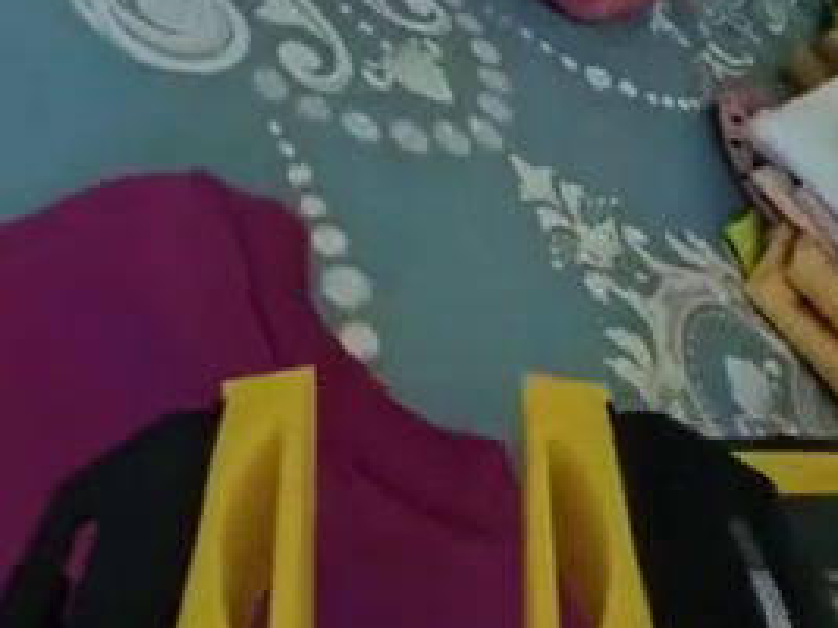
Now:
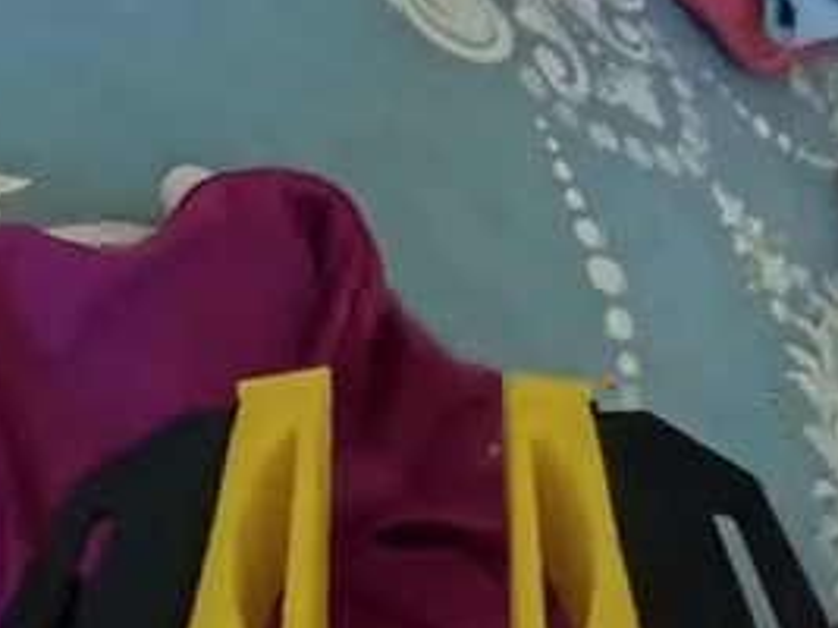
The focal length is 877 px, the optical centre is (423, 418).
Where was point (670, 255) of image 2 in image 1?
[444, 248]
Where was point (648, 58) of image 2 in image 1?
[442, 27]
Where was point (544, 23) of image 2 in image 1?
[298, 13]
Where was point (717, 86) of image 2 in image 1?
[537, 43]
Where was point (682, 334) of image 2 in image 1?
[452, 337]
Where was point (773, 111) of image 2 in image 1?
[615, 58]
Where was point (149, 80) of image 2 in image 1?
out of view
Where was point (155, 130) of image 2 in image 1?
out of view
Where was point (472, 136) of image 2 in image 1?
[179, 161]
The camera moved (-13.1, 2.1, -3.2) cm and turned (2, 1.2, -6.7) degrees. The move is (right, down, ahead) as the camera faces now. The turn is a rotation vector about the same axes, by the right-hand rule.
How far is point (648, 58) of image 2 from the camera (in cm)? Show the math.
Match in image 1: (442, 27)
Lens distortion: too large to triangulate
Depth ≈ 58.0 cm
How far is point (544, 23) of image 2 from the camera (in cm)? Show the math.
Match in image 1: (298, 13)
Lens distortion: too large to triangulate
Depth ≈ 50.9 cm
